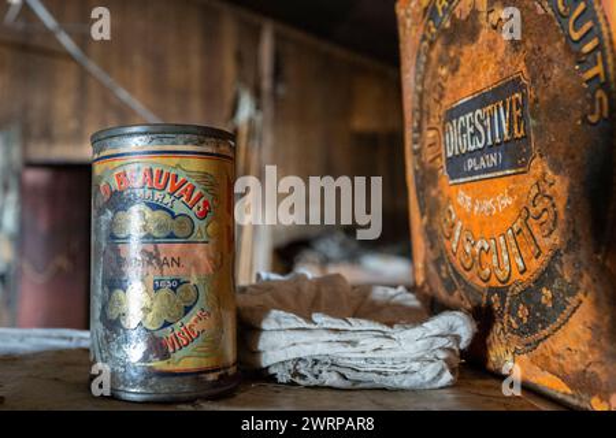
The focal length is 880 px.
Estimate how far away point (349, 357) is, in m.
0.42
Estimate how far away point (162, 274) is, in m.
0.40
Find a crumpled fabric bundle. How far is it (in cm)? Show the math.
Location: (347, 334)
Edges: (240, 320), (464, 348)
Apparent size = √((464 − 240)² + (348 − 320)²) = 226 px
Real size ≈ 11.0 cm
Distance = focal length × real size ÷ apparent size = 880 × 11.0 ÷ 226 = 42.8 cm
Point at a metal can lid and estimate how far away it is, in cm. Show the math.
Location: (160, 130)
Edges: (92, 134), (230, 133)
Apparent size = √((230 − 92)² + (134 − 133)²) = 138 px
Real size ≈ 6.4 cm
Distance = focal length × real size ÷ apparent size = 880 × 6.4 ÷ 138 = 40.8 cm
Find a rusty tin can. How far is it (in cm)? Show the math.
Location: (164, 262)
Edges: (159, 125), (167, 398)
Apparent size = √((167 − 159)² + (398 − 125)²) = 273 px
Real size ≈ 12.7 cm
Distance = focal length × real size ÷ apparent size = 880 × 12.7 ÷ 273 = 40.9 cm
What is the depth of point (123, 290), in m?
0.41
